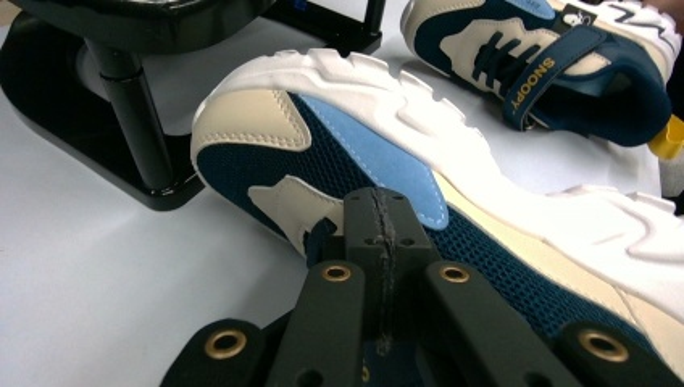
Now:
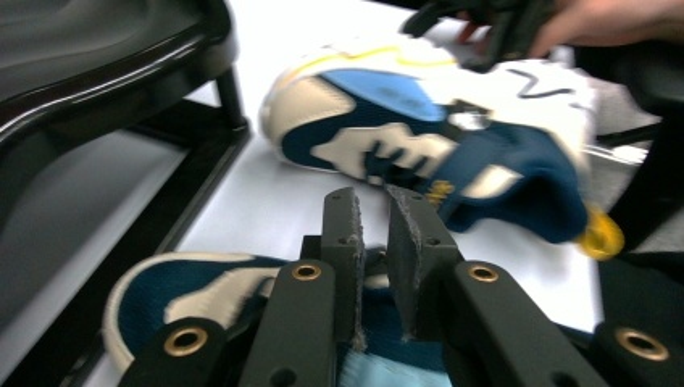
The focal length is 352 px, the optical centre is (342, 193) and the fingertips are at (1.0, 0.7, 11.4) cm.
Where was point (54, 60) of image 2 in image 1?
out of view
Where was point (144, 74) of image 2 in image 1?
out of view
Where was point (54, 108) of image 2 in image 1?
out of view
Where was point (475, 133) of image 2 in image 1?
[583, 26]
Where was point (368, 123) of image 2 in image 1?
[494, 16]
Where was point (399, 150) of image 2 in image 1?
[516, 41]
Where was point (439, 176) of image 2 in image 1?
[548, 56]
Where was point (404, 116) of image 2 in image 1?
[524, 12]
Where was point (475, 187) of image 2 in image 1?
[573, 66]
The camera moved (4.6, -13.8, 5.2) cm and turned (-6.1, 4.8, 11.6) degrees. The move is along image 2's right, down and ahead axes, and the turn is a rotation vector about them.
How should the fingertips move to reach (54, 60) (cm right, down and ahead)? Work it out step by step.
In image 1: out of view, so can't triangulate
Estimated depth ≈ 13.7 cm
Right of the camera ≈ -11.4 cm
Down from the camera ≈ -5.3 cm
Offset = (right, down, depth) − fingertips = (-11.4, -5.3, 13.7) − (1.0, 0.7, 11.4) = (-12.4, -6.0, 2.3) cm
Between the fingers? no
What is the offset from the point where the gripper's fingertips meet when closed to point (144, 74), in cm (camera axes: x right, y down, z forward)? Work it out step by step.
In image 1: out of view, so can't triangulate
Estimated depth ≈ 14.5 cm
Right of the camera ≈ -8.3 cm
Down from the camera ≈ -5.0 cm
Offset = (right, down, depth) − fingertips = (-8.3, -5.0, 14.5) − (1.0, 0.7, 11.4) = (-9.3, -5.7, 3.1) cm
Between the fingers? no
